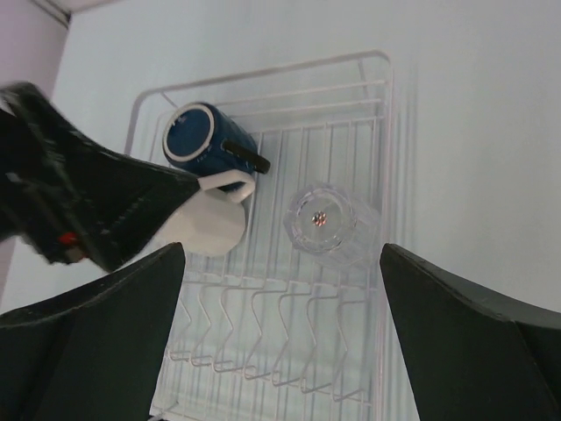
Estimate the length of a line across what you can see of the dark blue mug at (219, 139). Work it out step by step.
Real size ~ 10.6 cm
Opposite edges: (163, 139), (252, 139)
Apparent size = 252 - 163 = 89 px
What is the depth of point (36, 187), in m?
0.17
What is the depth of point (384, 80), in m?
0.41
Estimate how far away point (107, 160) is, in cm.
18.2
